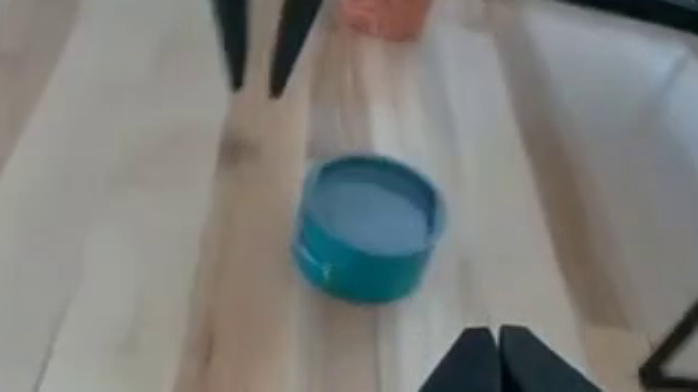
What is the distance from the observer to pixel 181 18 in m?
0.451

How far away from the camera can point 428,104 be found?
0.441 m

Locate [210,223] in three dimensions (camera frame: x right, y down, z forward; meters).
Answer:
(-0.061, 0.013, 0.329)

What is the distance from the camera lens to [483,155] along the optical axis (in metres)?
0.415

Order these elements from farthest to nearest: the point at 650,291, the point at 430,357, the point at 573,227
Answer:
the point at 573,227, the point at 650,291, the point at 430,357

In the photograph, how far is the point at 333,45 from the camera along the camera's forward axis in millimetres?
468

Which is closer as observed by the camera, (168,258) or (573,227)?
(168,258)

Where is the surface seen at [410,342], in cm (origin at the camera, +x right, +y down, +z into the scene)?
(2.7, 6.2, 30.1)

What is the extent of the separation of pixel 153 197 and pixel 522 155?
0.214m

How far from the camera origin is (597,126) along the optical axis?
1.539ft

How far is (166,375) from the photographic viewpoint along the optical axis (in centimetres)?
26.7

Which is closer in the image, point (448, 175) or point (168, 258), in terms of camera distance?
point (168, 258)

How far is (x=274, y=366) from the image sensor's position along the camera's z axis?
0.915ft

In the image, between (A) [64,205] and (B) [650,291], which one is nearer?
(A) [64,205]

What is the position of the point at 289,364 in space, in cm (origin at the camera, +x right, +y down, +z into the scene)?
(-2.3, 6.6, 28.1)

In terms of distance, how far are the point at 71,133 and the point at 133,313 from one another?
0.112 m

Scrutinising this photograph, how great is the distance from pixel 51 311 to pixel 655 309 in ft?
0.905

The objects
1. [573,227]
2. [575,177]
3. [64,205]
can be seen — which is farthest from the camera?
[575,177]

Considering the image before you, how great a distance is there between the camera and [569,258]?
1.192 ft

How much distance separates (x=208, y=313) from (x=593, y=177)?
0.250m

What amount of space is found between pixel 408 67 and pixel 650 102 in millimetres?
188

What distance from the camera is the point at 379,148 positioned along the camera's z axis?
397 mm

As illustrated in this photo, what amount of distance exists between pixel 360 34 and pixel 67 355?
0.296 metres
